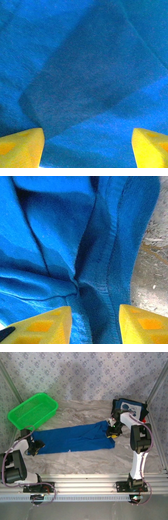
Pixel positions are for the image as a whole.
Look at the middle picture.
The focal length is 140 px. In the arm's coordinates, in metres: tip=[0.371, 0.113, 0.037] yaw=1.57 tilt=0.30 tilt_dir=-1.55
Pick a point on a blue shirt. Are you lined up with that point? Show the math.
Blue shirt: pixel (52, 239)
Spot straight below the gripper: (100, 298)
Gap right in the image ≈ -0.030 m
Gap up in the image ≈ 0.047 m
Image right, in the arm's axes = (cos(yaw), sin(yaw)) = (cos(1.57), sin(1.57)) = (0.001, 1.000)
Image up, in the arm's axes = (-sin(yaw), cos(yaw)) = (-1.000, 0.001)
Move = gap right · image right + gap up · image up = -0.030 · (0.001, 1.000) + 0.047 · (-1.000, 0.001) = (-0.047, -0.030) m
New position = tip + move = (0.371, 0.113) + (-0.047, -0.030) = (0.324, 0.083) m
Distance to move = √((-0.047)² + (-0.030)²) = 0.056 m
Lined up (within 0.02 m)? 0.056 ≥ 0.02, so no
